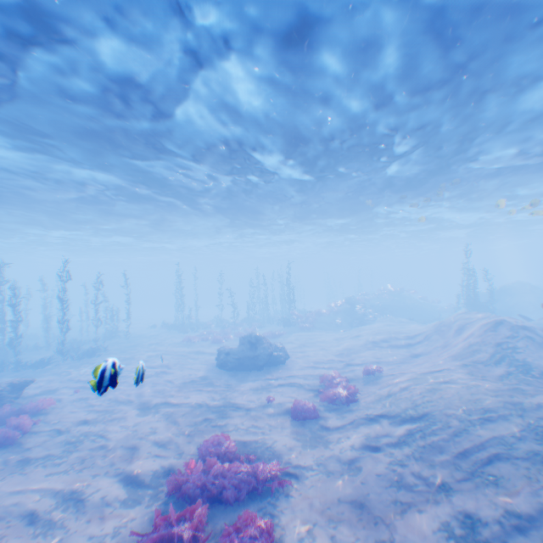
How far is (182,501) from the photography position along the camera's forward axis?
6.94 metres

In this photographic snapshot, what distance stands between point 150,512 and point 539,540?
25.8 ft

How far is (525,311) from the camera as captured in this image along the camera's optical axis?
31484mm

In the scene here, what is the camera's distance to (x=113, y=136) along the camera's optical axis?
12.8 metres

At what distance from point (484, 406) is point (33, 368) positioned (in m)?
25.7

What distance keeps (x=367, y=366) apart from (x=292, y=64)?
46.4 feet

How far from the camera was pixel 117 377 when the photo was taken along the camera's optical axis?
3990mm

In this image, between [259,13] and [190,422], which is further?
[190,422]

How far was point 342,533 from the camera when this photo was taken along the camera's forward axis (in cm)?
584

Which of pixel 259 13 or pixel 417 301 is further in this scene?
pixel 417 301

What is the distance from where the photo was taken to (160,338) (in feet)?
98.0

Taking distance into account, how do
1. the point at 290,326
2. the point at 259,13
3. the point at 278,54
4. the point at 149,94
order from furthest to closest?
the point at 290,326
the point at 149,94
the point at 278,54
the point at 259,13

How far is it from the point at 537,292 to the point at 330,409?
37.4 m

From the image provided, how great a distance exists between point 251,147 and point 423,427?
1400 cm

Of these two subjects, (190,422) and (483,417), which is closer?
(483,417)

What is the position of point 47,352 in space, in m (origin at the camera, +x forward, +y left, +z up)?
(24.77, 20.39, -7.39)

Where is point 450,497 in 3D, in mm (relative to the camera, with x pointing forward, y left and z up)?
(5832, -3836, -4857)

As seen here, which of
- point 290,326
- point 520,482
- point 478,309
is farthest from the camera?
point 290,326

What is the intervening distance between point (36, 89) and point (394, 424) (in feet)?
55.7

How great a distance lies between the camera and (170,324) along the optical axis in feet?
115

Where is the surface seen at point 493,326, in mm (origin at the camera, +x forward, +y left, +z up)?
(13195, -10783, -2660)

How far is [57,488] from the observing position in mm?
7586

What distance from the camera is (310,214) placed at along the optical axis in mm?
28750
